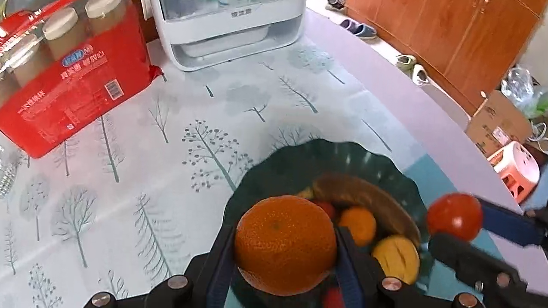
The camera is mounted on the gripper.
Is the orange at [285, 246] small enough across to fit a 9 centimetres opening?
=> Yes.
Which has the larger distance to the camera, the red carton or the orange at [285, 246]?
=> The red carton.
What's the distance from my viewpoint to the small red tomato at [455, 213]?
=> 11.6 centimetres.
